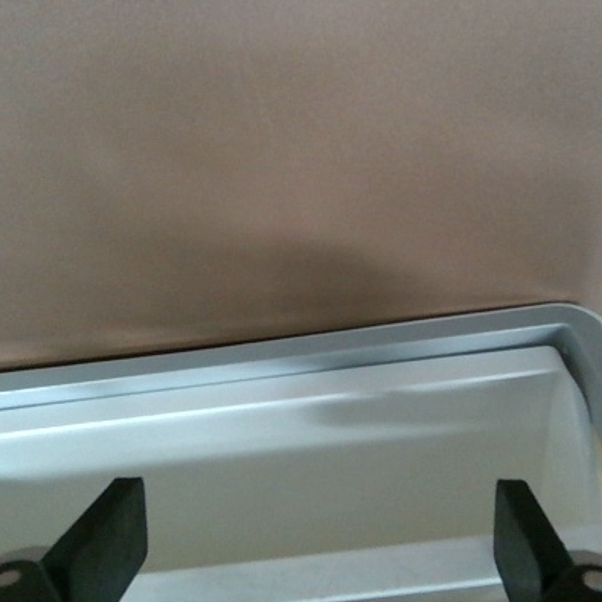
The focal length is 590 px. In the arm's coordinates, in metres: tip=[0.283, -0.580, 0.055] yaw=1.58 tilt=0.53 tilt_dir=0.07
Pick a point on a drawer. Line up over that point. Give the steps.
Drawer: at (320, 419)
Going straight down, the gripper lands at: (319, 511)
Offset right in the picture: about 0.000 m
Offset up in the picture: about -0.010 m, after correcting for the viewing angle (in raw pixels, the point is above the landing spot)
Picture right, in the arm's axes = (cos(yaw), sin(yaw)) = (cos(1.58), sin(1.58)) = (-0.009, 1.000)
Picture up, in the arm's axes = (-sin(yaw), cos(yaw)) = (-1.000, -0.009)
Move = offset right * picture right + offset up * picture up = 0.000 * (-0.009, 1.000) + (-0.010) * (-1.000, -0.009) = (0.010, 0.000) m
Goal = tip + move = (0.283, -0.580) + (0.010, 0.000) = (0.293, -0.580) m
Distance to move = sqrt(0.010^2 + 0.000^2) = 0.010 m
Already lined up (within 0.02 m)? 0.010 < 0.02, so yes
